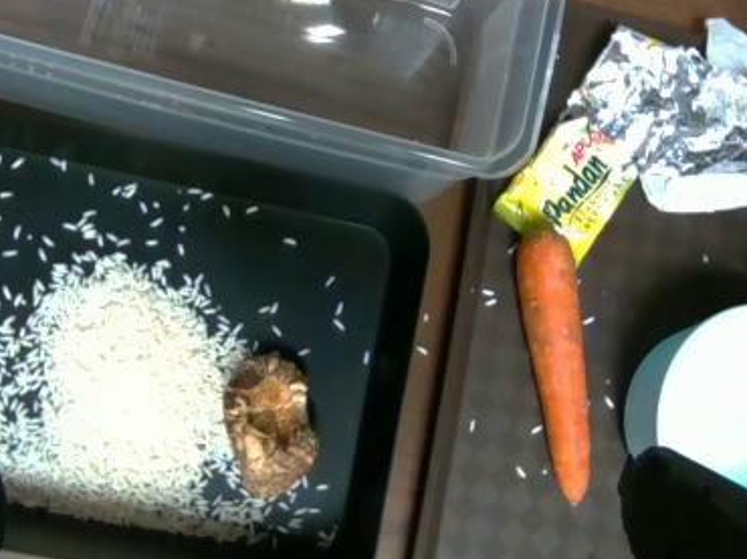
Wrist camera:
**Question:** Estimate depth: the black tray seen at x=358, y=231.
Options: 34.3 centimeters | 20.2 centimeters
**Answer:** 34.3 centimeters

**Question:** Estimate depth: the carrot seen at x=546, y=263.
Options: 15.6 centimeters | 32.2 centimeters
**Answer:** 32.2 centimeters

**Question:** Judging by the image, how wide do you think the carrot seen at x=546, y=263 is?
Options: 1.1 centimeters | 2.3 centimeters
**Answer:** 2.3 centimeters

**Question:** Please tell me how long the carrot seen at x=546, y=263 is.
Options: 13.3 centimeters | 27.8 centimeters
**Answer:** 13.3 centimeters

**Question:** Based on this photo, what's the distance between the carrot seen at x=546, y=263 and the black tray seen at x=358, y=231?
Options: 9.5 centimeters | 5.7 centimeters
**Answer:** 9.5 centimeters

